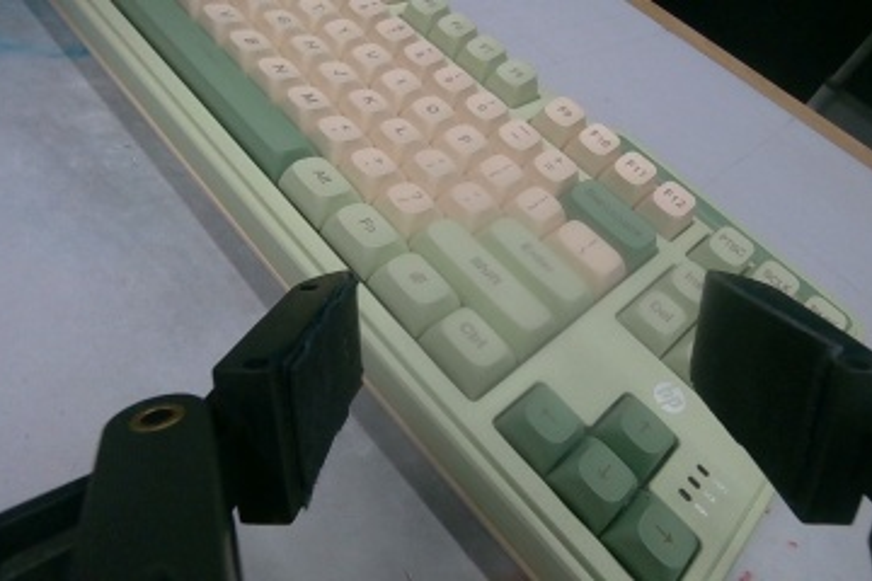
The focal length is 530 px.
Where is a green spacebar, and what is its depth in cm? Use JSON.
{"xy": [231, 95], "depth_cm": 17.6}
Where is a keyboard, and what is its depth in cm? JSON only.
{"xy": [388, 153], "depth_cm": 18.5}
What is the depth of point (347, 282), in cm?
9.5
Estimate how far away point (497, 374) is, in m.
0.144
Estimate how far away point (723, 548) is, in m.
0.133
